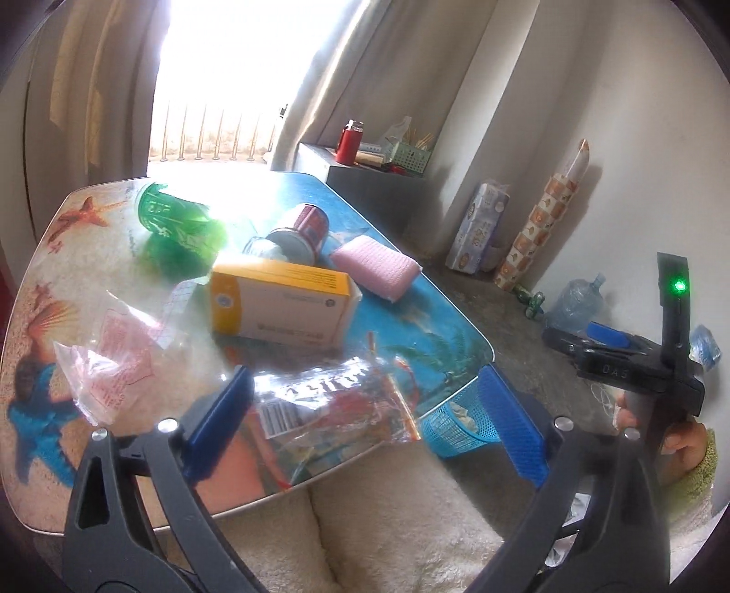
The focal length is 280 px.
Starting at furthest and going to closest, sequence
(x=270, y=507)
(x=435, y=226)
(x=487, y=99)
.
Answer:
(x=435, y=226) > (x=487, y=99) > (x=270, y=507)

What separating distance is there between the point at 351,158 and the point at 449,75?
803mm

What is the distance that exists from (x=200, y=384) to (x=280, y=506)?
0.364 feet

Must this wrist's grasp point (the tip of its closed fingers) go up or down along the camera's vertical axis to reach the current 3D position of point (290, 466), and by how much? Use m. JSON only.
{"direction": "down", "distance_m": 0.087}

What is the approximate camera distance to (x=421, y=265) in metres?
1.478

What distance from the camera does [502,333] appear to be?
4.112 ft

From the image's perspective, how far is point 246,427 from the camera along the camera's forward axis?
6.84 inches

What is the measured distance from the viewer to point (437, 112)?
1289 mm

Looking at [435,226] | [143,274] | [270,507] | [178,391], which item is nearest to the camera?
[270,507]

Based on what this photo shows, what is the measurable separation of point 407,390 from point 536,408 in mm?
185

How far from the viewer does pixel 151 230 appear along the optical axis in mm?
279

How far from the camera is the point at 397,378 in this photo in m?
0.258

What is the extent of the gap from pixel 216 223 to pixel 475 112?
1426 mm

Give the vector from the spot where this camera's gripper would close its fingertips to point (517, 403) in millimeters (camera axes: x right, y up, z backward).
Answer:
(49, -2, 53)

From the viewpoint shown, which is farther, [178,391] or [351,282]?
[351,282]

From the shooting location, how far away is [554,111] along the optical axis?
4.034 feet

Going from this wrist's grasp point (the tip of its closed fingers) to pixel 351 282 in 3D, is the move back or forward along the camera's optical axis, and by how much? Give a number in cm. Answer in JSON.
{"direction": "forward", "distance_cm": 10.7}

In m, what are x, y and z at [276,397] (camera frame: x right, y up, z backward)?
(-0.059, -0.068, -0.166)

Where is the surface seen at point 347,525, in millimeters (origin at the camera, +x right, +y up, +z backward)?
(-15, -180, -161)

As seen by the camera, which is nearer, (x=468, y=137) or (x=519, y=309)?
(x=468, y=137)

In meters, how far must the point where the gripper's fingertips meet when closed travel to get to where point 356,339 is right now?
0.150

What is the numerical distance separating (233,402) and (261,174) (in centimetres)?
56.7

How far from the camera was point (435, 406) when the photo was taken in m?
0.246

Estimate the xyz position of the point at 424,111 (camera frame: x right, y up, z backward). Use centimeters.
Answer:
(30.9, 98.0, -129.1)

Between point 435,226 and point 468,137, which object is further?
point 435,226

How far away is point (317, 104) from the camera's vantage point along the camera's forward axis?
107.8cm

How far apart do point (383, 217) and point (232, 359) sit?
122.8 cm
